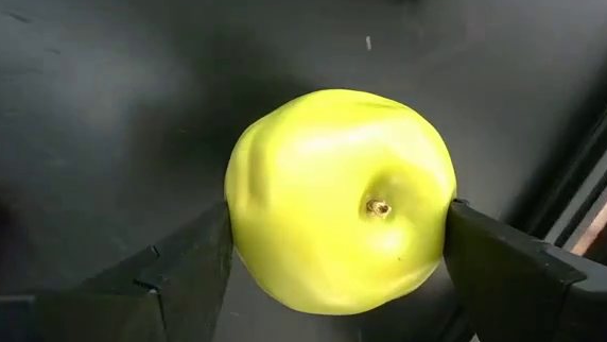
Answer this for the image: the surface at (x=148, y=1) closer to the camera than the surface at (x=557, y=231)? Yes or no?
yes

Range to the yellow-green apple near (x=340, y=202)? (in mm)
93 mm

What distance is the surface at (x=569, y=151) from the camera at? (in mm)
178 mm

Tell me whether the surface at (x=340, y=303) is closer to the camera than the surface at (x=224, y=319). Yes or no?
yes

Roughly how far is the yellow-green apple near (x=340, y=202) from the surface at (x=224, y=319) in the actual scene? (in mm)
121 mm

